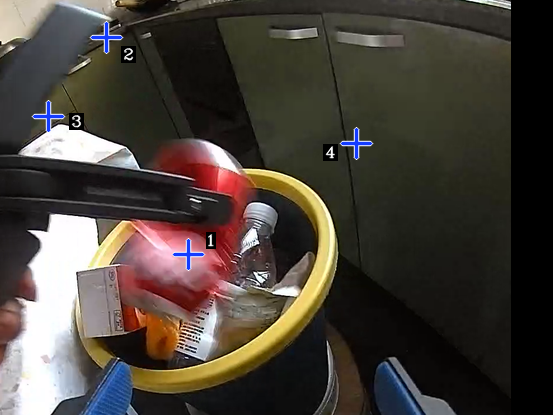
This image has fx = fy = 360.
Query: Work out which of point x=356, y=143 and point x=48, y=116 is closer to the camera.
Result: point x=356, y=143
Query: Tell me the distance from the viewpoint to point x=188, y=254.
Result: 20.4 cm
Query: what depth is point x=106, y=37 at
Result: 142.8 cm
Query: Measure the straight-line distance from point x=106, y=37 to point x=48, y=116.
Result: 44.5 cm
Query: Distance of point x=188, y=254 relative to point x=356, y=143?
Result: 53.4 cm
